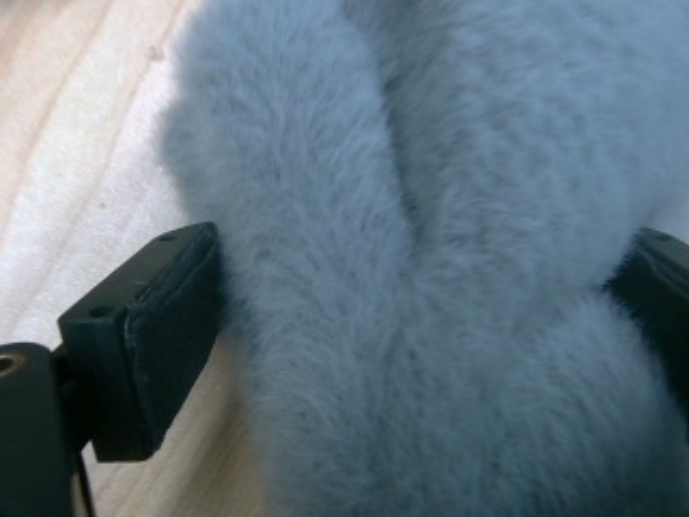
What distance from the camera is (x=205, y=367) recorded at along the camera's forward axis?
0.098m

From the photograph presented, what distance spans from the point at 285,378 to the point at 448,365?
0.096 ft

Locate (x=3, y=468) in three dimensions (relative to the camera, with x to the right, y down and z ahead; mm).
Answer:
(-35, 22, 51)

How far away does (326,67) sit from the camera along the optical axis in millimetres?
94

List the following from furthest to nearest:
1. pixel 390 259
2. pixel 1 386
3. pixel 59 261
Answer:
pixel 59 261, pixel 390 259, pixel 1 386

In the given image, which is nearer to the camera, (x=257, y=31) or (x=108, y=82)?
(x=257, y=31)

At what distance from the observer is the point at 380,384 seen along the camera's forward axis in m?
0.081

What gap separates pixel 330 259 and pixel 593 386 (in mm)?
51

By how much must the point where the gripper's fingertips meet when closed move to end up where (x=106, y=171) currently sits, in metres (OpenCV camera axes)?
(-0.073, -0.023, 0.003)

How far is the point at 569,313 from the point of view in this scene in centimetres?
8.3

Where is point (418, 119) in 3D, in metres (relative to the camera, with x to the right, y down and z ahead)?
(0.014, -0.027, 0.090)

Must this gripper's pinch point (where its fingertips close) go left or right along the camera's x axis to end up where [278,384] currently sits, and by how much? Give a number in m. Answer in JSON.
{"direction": "left", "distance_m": 0.029}

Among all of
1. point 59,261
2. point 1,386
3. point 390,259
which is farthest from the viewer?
point 59,261

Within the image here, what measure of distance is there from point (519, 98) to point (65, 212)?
10.2cm

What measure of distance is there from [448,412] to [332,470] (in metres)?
0.022

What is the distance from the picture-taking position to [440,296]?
82 millimetres

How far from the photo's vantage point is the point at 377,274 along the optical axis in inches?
3.35

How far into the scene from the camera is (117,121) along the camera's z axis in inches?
4.59

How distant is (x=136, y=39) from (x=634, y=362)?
133mm

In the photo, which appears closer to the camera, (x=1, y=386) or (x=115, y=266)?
(x=1, y=386)

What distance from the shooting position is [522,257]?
8.2cm

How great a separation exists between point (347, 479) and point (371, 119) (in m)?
0.066

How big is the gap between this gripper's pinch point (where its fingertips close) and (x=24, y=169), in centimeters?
9.4

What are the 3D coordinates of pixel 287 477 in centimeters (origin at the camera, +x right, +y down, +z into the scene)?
(-1.0, 3.9, 8.4)

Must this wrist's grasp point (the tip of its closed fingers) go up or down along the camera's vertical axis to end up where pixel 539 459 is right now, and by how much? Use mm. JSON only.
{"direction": "down", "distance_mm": 32}

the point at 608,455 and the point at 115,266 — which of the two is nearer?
the point at 608,455

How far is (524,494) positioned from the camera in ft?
0.246
